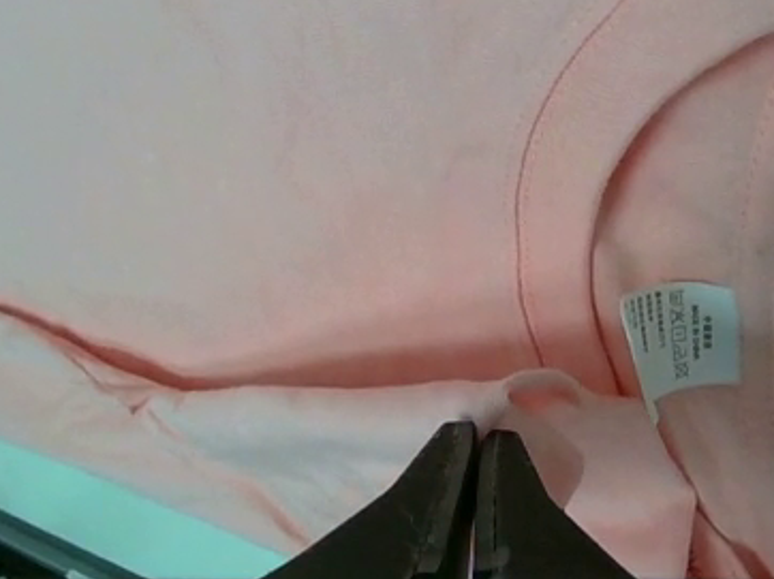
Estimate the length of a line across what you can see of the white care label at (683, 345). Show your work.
Actual size ≈ 2.4 cm
Endpoints: (632, 360), (741, 329)
Size in the image = √((741 - 632)² + (360 - 329)²) = 113 px
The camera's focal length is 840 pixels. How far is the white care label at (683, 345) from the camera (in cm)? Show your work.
Distance = focal length · actual size / size in the image = 840 · 2.4 / 113 = 17.8 cm
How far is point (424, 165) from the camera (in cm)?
20.0
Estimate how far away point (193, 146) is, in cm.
24.3
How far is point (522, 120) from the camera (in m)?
0.178
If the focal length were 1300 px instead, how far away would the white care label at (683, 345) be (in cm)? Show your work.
Distance = focal length · actual size / size in the image = 1300 · 2.4 / 113 = 27.6 cm
